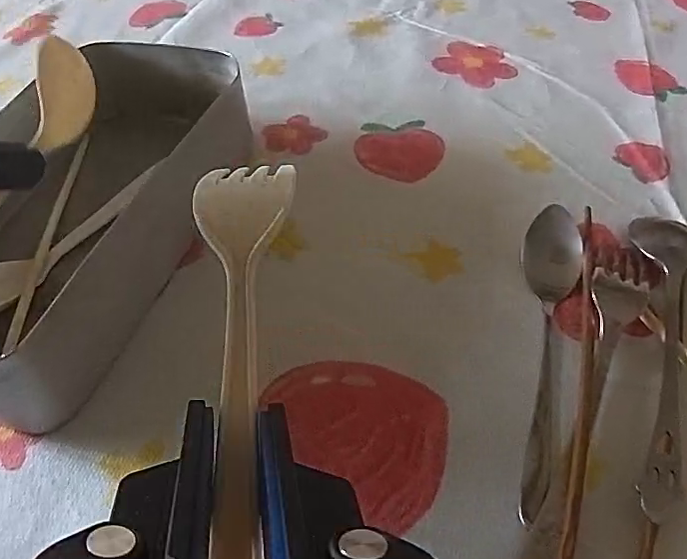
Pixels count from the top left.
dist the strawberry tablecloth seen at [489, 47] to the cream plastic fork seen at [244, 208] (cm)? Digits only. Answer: 30
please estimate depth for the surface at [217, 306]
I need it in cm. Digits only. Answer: 27
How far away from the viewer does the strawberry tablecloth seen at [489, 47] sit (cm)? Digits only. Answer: 40
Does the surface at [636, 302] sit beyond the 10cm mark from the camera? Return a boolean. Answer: true
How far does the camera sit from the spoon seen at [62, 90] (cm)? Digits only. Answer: 26
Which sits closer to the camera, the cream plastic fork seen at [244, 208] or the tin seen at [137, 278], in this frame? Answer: cream plastic fork
